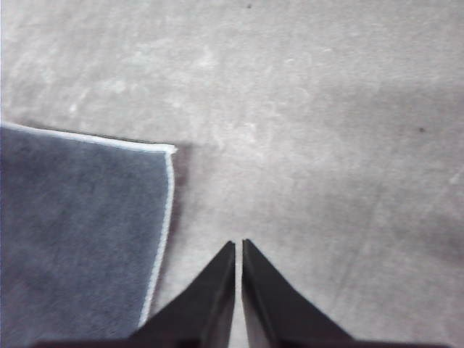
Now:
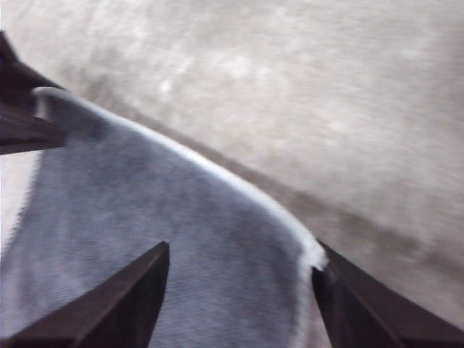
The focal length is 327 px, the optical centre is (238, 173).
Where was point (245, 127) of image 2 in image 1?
[128, 118]
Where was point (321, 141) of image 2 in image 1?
[169, 113]
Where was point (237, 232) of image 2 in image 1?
[131, 172]
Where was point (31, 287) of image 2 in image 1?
out of view
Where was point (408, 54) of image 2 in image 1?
[202, 64]
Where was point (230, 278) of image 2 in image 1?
[130, 198]
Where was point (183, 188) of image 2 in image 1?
[94, 162]
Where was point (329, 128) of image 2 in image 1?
[172, 107]
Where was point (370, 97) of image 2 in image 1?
[188, 87]
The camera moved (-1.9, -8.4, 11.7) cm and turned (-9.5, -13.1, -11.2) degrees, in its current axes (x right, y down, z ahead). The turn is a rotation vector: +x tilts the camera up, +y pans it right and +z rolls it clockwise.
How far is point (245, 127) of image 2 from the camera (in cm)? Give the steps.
In image 1: (128, 118)
Lens distortion: small
Corrected for the turn = (128, 118) rotated by (9.5, 13.1, 11.2) degrees = (221, 51)
Shift in y = 51 − 127 = -76 px
Pixels from centre = 51 − 173 = -122 px
Depth = (focal length × move down − pixels from centre × move ahead) ÷ shift = (327 × (-8.4) − (-122) × 11.7) ÷ (-76) = (-2746.8 − (-1427.4)) ÷ (-76) = -1319.4 ÷ (-76) = 17.4 cm
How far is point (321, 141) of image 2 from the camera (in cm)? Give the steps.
In image 1: (169, 113)
Lens distortion: small
Corrected for the turn = (169, 113) rotated by (9.5, 13.1, 11.2) degrees = (262, 51)
Shift in y = 51 − 141 = -90 px
Pixels from centre = 51 − 173 = -122 px
Depth = (focal length × move down − pixels from centre × move ahead) ÷ shift = (327 × (-8.4) − (-122) × 11.7) ÷ (-90) = (-2746.8 − (-1427.4)) ÷ (-90) = -1319.4 ÷ (-90) = 14.7 cm
